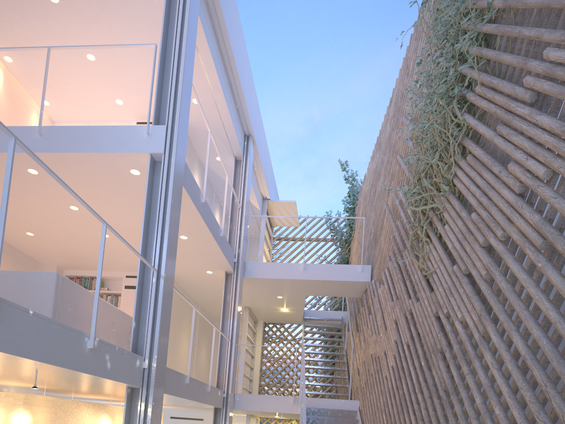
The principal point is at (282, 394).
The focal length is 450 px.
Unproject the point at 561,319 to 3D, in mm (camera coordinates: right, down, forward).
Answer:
(757, -202, 1230)

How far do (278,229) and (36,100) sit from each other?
3360 mm

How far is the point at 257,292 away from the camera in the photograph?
5024 millimetres

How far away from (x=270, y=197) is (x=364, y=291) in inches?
82.0

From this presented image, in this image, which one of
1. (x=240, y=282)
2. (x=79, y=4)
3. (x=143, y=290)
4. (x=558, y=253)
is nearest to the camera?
(x=558, y=253)

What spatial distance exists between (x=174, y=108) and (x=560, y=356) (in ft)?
8.10

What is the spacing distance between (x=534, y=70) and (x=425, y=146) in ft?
3.40

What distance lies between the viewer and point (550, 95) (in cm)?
149

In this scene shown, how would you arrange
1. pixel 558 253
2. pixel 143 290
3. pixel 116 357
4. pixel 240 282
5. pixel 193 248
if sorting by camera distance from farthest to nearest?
pixel 240 282 → pixel 193 248 → pixel 143 290 → pixel 116 357 → pixel 558 253

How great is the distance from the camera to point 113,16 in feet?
9.99

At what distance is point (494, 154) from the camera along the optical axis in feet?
6.18

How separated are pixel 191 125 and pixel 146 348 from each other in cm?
272

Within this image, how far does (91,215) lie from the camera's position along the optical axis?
11.1ft

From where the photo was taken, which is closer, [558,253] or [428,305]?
[558,253]

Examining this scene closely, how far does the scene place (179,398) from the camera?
3246mm

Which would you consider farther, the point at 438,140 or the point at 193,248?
the point at 193,248

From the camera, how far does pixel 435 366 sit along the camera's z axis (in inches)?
86.8

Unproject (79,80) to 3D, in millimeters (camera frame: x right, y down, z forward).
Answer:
(-1633, -2519, 3646)

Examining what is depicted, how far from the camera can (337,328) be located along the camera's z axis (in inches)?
235

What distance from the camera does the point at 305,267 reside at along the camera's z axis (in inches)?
177

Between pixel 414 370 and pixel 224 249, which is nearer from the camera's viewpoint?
pixel 414 370

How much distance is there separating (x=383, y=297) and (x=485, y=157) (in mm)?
1756

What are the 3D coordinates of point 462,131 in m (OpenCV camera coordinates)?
(0.81, -1.19, 2.05)
